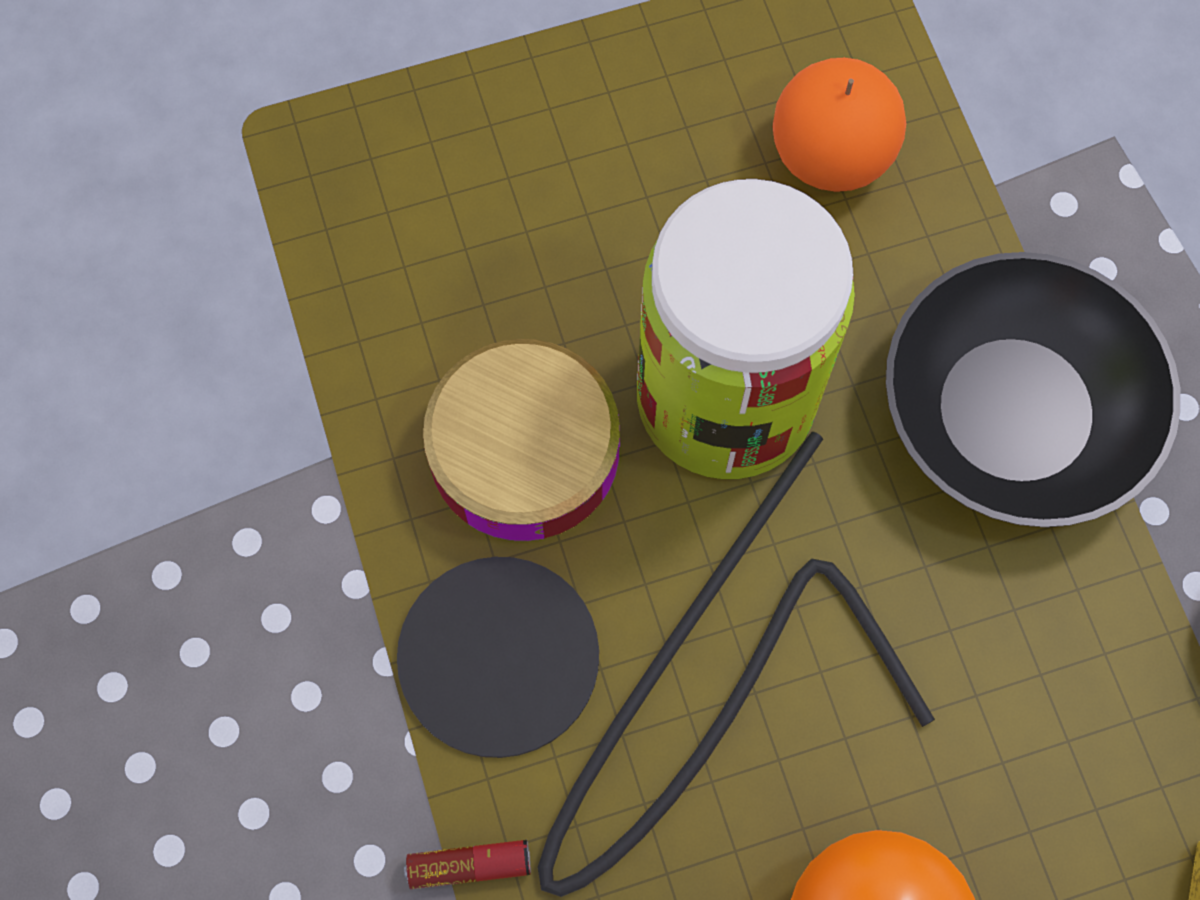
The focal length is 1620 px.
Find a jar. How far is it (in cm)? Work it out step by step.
Position in the image: (741, 326)
Edges: (641, 323), (844, 335)
Apparent span = sqrt((844 - 641)^2 + (335 - 323)^2) = 203 px
Real span: about 7.7 cm
Distance = focal length * real span / apparent span = 1620 * 7.7 / 203 = 61.4 cm
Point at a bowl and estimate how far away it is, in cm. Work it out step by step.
Position in the image: (1033, 389)
Edges: (896, 330), (1170, 448)
Apparent span = sqrt((1170 - 896)^2 + (448 - 330)^2) = 298 px
Real span: about 12.7 cm
Distance = focal length * real span / apparent span = 1620 * 12.7 / 298 = 69.0 cm
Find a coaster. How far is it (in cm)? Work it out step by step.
Position in the image: (498, 657)
Edges: (397, 657), (598, 657)
Apparent span = 598 - 397 = 201 px
Real span: about 8.6 cm
Distance = focal length * real span / apparent span = 1620 * 8.6 / 201 = 69.3 cm
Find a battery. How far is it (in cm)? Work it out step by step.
Position in the image: (467, 864)
Edges: (404, 872), (529, 857)
Apparent span = sqrt((529 - 404)^2 + (872 - 857)^2) = 126 px
Real span: about 5.1 cm
Distance = focal length * real span / apparent span = 1620 * 5.1 / 126 = 65.6 cm
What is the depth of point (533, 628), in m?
0.702
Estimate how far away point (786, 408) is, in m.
0.646
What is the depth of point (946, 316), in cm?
73.4
